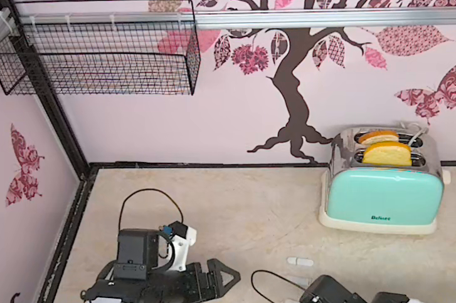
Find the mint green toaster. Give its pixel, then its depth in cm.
(377, 182), 98.3 cm
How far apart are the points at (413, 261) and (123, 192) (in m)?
0.747
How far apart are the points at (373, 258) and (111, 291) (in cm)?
62.0
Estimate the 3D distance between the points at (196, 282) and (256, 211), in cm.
41.2
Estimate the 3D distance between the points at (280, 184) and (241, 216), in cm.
14.5
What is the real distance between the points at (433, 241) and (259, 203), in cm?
43.0
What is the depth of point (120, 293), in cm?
61.5
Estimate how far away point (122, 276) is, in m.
0.680
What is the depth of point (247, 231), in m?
1.097
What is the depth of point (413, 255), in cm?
105.0
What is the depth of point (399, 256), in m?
1.052
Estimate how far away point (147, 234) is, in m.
0.698
